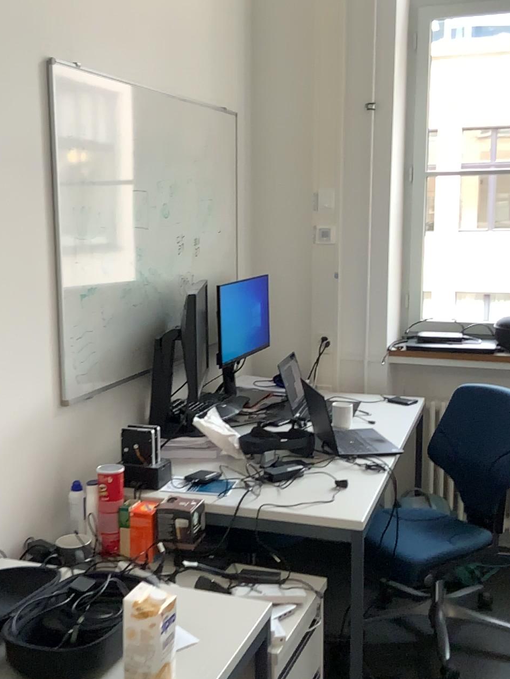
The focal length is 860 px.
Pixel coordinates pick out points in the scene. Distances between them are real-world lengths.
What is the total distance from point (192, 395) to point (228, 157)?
1.17 m

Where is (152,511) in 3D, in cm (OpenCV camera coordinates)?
(-29, 49, 243)

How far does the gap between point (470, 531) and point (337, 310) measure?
1281mm

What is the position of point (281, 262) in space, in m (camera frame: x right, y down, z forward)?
(0.12, -0.37, 4.09)

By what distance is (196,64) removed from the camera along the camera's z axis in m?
3.44

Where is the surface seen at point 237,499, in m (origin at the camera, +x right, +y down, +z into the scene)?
(-0.05, 0.47, 2.50)

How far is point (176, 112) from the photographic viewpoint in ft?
10.7

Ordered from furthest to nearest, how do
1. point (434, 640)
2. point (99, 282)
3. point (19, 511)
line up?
point (434, 640)
point (99, 282)
point (19, 511)

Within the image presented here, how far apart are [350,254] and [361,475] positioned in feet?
4.93

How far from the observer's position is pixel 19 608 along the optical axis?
174 centimetres

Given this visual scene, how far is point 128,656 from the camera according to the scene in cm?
152

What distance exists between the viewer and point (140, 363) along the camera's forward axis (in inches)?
120

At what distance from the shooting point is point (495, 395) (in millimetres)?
3361

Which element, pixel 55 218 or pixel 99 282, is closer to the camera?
pixel 55 218

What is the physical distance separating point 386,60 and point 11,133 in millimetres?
2162

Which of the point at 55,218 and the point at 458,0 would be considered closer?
the point at 55,218

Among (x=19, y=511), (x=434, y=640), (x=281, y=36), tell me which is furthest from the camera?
(x=281, y=36)

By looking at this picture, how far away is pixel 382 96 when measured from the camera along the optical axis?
391 cm

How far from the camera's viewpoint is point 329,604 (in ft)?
7.81

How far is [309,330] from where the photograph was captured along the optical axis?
13.6ft

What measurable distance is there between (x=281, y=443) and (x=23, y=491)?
960 millimetres

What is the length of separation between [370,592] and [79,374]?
1.40 m

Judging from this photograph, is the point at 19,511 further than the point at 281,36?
No
